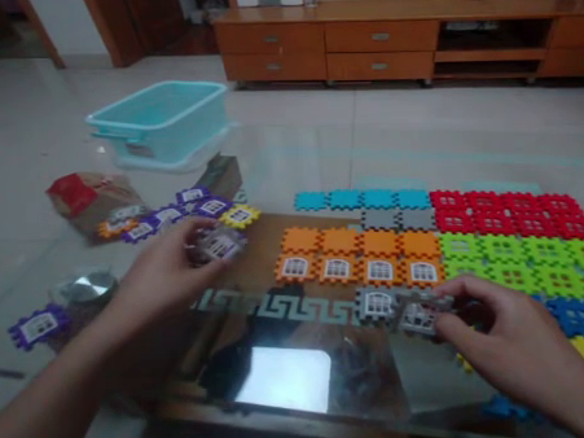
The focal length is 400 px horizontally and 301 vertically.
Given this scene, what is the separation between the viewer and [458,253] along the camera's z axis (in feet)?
1.800

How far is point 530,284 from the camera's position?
50.4 cm

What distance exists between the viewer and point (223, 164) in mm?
928

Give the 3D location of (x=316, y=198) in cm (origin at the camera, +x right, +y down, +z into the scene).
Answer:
(4.0, -4.3, 66.7)

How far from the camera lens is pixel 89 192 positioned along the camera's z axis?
4.128ft

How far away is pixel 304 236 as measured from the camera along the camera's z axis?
0.602 m

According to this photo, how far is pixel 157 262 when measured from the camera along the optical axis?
1.359 ft

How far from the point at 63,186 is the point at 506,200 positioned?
1.294 metres

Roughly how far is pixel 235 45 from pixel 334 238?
64.88 inches

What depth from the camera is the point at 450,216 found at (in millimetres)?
603

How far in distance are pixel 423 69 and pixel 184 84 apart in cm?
135.6

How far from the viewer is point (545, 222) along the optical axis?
57.2 cm

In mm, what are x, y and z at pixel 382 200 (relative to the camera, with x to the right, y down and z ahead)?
(144, -38, 642)

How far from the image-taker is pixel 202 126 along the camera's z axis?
77.9 centimetres

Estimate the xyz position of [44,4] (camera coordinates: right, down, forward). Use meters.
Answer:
(-1.492, -1.647, 2.141)
